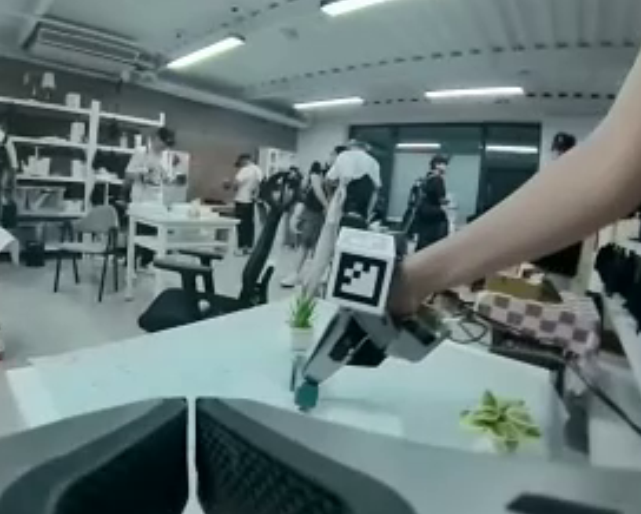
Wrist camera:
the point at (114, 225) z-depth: 2.66 m.
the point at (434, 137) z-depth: 4.92 m.
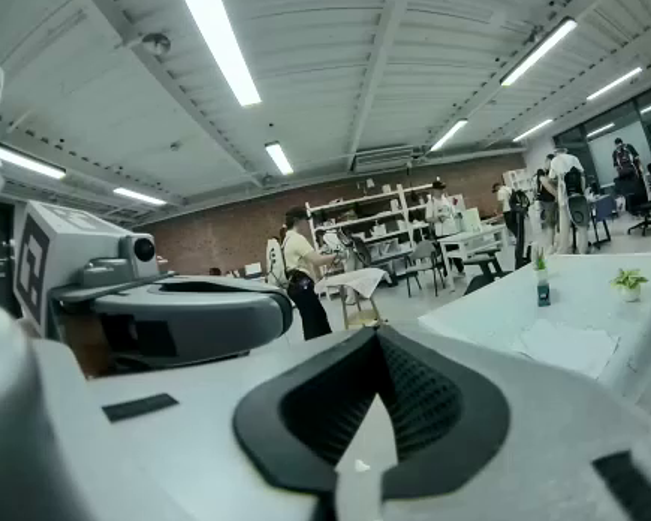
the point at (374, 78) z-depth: 1.87 m.
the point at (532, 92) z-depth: 2.13 m.
